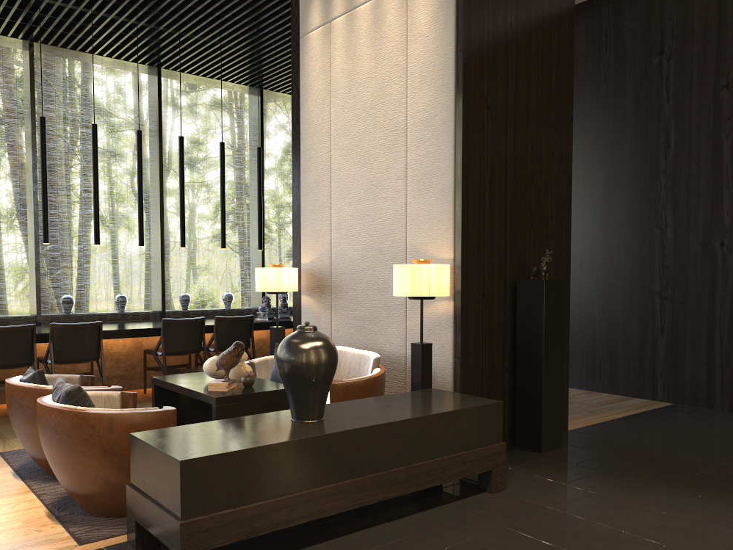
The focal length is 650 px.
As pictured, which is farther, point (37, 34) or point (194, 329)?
point (37, 34)

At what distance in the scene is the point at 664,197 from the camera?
21.0 ft

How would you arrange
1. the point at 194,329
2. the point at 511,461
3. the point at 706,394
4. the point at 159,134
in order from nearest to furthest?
1. the point at 511,461
2. the point at 706,394
3. the point at 194,329
4. the point at 159,134

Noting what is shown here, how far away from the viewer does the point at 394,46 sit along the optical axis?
496 cm

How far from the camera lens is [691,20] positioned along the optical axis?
6.24 m

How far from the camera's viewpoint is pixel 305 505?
2834 millimetres

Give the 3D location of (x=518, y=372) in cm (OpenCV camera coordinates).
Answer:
(109, 70, 465)

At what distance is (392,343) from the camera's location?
496 centimetres

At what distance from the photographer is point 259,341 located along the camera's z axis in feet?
26.5

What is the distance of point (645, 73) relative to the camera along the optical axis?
21.6 ft

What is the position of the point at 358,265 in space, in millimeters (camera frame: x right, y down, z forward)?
(-69, -76, 5304)

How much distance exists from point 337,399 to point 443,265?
1.11m

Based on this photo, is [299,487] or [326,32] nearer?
[299,487]

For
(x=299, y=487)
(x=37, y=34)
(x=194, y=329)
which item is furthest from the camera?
(x=37, y=34)

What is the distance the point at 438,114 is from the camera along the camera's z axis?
4.59 meters

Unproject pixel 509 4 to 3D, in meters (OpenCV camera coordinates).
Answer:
(1.00, -1.89, 4.69)

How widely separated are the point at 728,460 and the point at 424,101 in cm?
322

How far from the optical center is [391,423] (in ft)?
10.4

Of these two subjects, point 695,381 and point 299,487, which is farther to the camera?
point 695,381

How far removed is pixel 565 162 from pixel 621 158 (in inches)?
78.2

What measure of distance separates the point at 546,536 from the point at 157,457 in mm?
1823

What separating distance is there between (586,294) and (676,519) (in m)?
4.04

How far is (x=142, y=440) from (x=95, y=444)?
1.61ft
